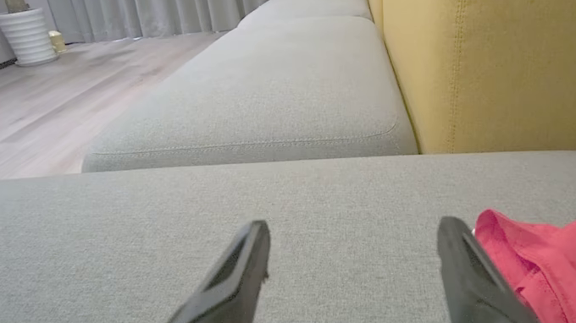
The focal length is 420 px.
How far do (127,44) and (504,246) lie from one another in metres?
4.014

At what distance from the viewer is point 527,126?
1.774ft

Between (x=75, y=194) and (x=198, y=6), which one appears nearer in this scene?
(x=75, y=194)

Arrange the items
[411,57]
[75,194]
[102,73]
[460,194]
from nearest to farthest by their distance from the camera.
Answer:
[460,194]
[75,194]
[411,57]
[102,73]

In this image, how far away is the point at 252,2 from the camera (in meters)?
3.818

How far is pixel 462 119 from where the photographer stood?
1.865ft

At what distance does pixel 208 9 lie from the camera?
388.2 cm

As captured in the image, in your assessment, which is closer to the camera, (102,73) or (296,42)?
(296,42)

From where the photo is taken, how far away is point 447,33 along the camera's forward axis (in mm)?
541

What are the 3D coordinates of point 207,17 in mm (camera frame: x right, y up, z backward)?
(-693, 1261, -3910)

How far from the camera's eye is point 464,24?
0.517 metres

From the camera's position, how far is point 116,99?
2.283 meters

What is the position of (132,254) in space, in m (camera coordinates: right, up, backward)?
(-0.127, -0.078, -0.358)

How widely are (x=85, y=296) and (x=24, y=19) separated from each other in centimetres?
363.0

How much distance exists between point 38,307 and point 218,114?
0.465 metres

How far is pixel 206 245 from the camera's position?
1.154 ft

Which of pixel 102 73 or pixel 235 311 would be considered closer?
pixel 235 311

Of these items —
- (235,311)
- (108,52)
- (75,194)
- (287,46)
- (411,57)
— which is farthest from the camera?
(108,52)

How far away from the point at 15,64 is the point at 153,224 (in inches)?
148.45

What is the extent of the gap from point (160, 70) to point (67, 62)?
1039 millimetres

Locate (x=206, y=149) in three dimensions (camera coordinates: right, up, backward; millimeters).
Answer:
(-127, 18, -687)

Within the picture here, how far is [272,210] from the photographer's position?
389 mm

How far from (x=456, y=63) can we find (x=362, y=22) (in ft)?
3.303
